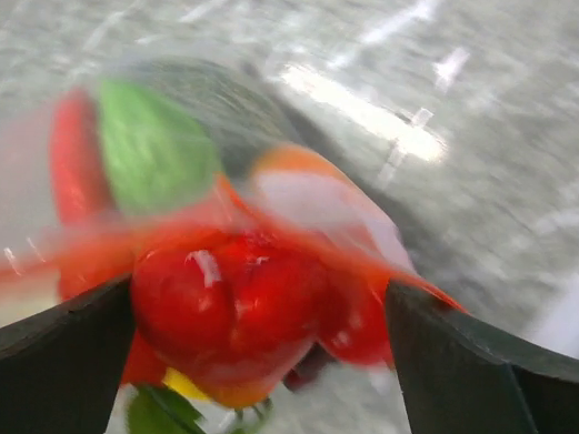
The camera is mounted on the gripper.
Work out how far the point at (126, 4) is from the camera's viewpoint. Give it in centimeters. 35.5 cm
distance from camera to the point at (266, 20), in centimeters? 30.7 cm
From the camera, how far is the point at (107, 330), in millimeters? 121 mm
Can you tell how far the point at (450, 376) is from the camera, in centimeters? 9.4 cm
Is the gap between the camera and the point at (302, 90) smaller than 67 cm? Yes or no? Yes
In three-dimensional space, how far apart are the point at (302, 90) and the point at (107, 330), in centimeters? 22.1 cm
